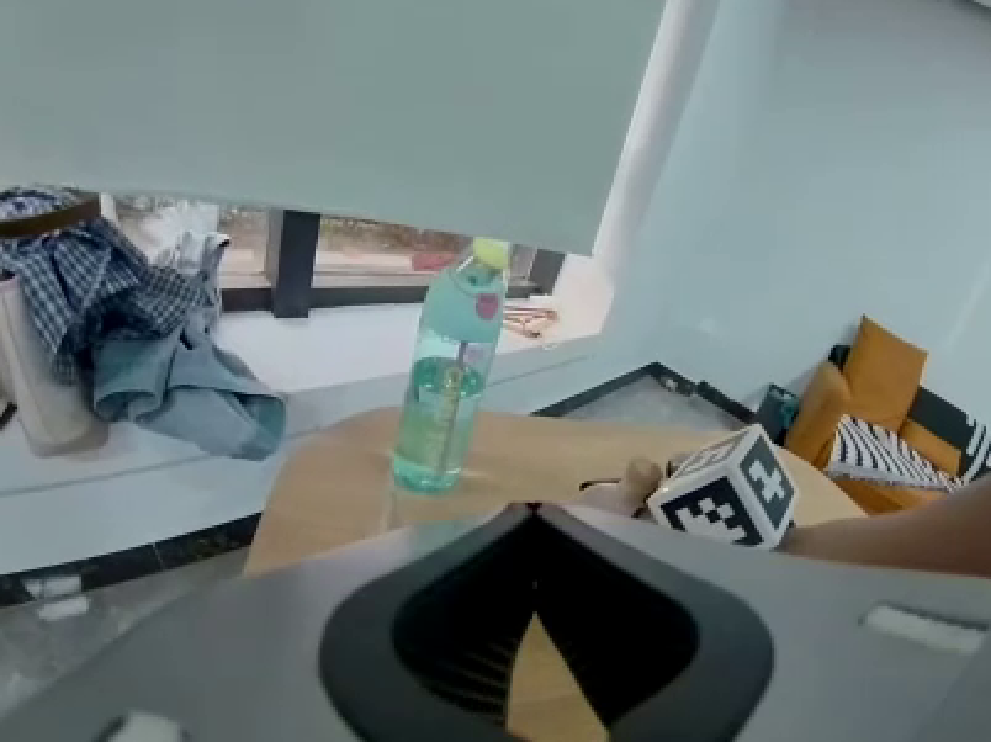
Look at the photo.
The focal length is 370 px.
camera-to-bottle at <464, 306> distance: 12.4in.
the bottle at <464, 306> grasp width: 2.7in.
